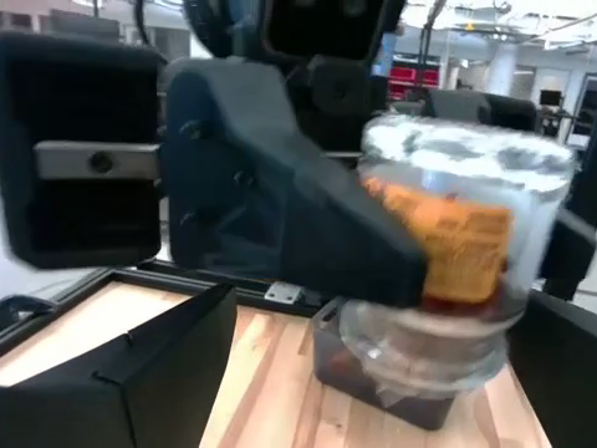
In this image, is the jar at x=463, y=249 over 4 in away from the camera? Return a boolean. false
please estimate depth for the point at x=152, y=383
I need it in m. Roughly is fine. Maybe 0.07 m.
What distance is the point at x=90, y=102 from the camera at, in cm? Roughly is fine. I'd estimate 11 cm.
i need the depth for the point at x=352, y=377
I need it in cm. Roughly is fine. Roughly 50 cm from the viewpoint.
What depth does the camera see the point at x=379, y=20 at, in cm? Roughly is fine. Around 15 cm.
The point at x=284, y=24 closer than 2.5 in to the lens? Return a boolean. false
